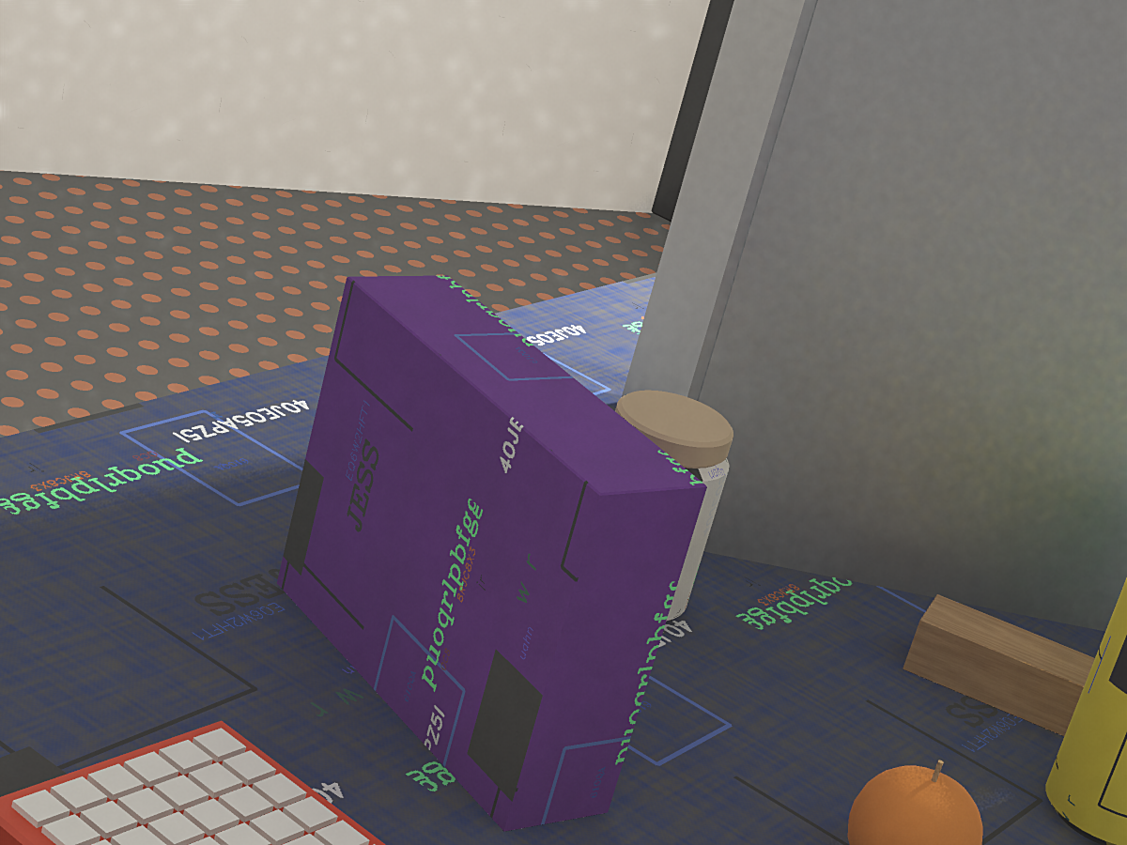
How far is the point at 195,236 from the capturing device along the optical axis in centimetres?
354.4

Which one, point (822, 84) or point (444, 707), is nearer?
point (444, 707)

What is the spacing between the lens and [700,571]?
1318 millimetres

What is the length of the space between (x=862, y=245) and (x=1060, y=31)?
0.150 metres

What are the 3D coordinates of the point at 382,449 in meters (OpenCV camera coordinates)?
(-0.083, 0.012, 1.102)

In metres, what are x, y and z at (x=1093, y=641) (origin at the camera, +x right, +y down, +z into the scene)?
(0.302, 0.125, 1.362)

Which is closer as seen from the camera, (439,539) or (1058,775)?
(439,539)

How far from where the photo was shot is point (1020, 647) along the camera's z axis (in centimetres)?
125.8

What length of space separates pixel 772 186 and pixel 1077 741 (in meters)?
0.326

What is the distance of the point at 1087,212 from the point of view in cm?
126.9

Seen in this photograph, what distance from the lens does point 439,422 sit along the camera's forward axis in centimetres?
106.3

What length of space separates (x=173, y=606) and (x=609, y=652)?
24.0cm

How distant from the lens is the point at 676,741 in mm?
1145

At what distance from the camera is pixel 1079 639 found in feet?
4.459

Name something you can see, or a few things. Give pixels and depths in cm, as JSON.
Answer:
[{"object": "box", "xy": [486, 545], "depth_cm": 103.8}]

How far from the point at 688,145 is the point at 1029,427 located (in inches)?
111.33

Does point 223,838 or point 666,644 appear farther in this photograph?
point 666,644

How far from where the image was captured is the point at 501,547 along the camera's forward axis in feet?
3.375
